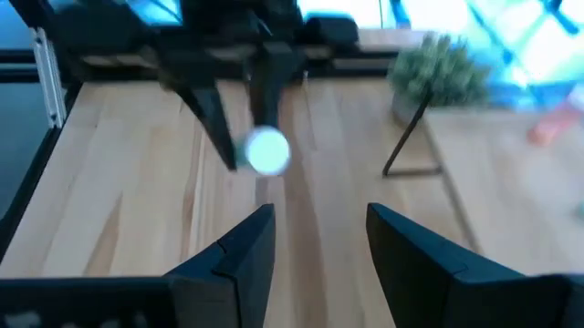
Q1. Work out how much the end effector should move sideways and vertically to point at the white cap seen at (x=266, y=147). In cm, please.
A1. 2.7 cm left, then 1.0 cm up

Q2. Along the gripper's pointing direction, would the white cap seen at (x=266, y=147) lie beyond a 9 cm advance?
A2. no

